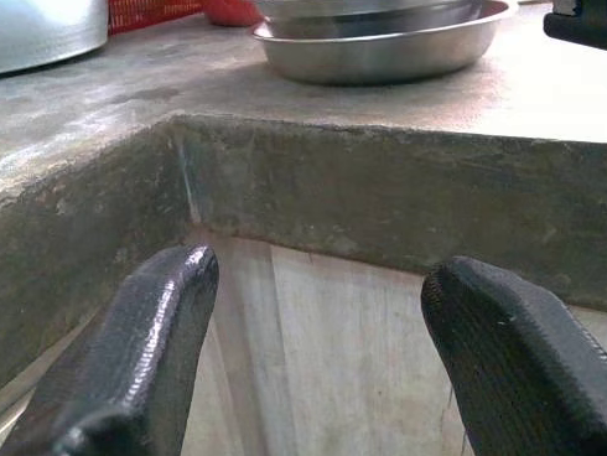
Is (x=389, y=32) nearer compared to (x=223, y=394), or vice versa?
(x=389, y=32)

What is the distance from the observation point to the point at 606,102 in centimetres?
23.8

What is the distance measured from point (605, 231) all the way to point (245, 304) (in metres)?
0.233

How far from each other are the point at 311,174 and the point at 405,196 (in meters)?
0.050

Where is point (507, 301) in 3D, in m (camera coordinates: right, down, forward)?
(0.030, 0.011, 0.077)

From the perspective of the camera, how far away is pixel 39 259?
0.217m

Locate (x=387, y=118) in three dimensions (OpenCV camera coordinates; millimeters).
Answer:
(40, -53, 243)

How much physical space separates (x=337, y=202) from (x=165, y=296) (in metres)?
0.193

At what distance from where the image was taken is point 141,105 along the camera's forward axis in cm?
30.5

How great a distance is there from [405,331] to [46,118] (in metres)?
0.257

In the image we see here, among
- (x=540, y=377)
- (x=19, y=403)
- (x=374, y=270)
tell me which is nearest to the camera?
(x=540, y=377)

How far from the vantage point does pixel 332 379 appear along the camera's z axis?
1.236 ft

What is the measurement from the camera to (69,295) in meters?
0.235

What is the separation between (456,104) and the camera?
25.4 centimetres

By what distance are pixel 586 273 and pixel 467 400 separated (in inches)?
6.64

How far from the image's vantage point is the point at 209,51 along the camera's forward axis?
45.7 cm

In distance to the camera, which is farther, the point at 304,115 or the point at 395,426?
the point at 395,426

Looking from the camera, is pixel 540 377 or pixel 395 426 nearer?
pixel 540 377

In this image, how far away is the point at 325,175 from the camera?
257mm

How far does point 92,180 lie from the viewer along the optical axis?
0.777ft

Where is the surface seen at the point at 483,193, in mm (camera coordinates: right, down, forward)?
(79, -15, 225)

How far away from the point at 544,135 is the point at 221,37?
1.293ft

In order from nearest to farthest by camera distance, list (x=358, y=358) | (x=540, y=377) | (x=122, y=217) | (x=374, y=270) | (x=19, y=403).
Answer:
1. (x=540, y=377)
2. (x=19, y=403)
3. (x=122, y=217)
4. (x=374, y=270)
5. (x=358, y=358)
